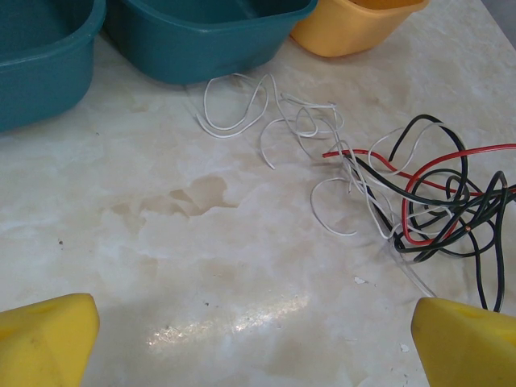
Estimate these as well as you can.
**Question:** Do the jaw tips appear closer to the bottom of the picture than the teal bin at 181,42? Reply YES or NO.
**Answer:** YES.

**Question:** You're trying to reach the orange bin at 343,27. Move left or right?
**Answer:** I'm going with right.

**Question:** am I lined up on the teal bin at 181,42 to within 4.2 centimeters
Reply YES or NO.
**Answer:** NO

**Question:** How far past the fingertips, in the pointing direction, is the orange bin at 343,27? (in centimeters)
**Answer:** 24.8 centimeters along the approach axis.

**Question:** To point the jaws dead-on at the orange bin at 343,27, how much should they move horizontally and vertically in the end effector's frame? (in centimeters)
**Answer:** It's 7.8 centimeters to the right and 8.4 centimeters up in the gripper's frame.

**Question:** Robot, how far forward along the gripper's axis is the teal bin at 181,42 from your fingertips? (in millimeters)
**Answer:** The teal bin at 181,42 is 145 millimeters ahead.

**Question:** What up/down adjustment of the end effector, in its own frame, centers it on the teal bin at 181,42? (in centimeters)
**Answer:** In gripper coordinates, the vertical correction needed to align with the teal bin at 181,42 is 7.2 centimeters up.

